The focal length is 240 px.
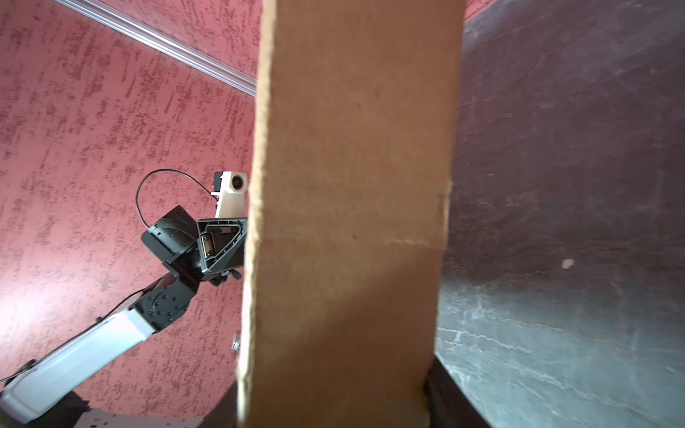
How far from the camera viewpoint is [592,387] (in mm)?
146

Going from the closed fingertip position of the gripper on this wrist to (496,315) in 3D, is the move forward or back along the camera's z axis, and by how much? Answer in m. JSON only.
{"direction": "forward", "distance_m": 0.108}

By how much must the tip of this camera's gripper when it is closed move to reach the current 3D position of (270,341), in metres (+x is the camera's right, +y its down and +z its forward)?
(-0.016, -0.022, -0.039)

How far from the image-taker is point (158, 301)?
0.360 meters

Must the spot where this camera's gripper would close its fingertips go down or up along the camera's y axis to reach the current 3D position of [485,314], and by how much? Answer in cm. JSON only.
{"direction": "down", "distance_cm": 3.6}

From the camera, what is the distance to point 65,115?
57.5cm

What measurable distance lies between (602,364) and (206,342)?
2.814ft

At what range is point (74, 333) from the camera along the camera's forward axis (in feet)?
1.965

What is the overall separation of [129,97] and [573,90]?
0.874 m

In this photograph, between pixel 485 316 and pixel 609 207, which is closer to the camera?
pixel 609 207

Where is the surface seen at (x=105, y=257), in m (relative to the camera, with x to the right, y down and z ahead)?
(-0.603, 0.117, 0.619)

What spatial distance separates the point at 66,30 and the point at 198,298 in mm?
698

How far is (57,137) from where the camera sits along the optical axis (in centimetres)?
57.1

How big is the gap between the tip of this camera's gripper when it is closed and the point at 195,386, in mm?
876

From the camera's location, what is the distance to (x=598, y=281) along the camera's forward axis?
15.6 centimetres

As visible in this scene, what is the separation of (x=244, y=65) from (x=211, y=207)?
38.9 cm

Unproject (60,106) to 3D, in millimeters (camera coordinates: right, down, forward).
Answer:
(-663, -230, 571)

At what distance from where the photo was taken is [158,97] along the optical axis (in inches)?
25.67

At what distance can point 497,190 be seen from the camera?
9.13 inches

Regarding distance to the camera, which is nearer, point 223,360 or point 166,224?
point 166,224

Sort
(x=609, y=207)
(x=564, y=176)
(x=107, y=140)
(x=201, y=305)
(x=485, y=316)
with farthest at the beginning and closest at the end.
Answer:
(x=201, y=305) > (x=107, y=140) > (x=485, y=316) > (x=564, y=176) > (x=609, y=207)

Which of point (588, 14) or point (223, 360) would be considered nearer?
point (588, 14)

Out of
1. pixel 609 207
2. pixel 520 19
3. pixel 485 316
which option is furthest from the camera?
pixel 520 19

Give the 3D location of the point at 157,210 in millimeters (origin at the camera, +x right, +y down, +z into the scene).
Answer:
(-500, 4, 662)

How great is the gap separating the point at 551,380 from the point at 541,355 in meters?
0.014

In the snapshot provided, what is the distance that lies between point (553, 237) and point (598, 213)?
2.9 centimetres

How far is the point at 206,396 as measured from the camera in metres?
0.730
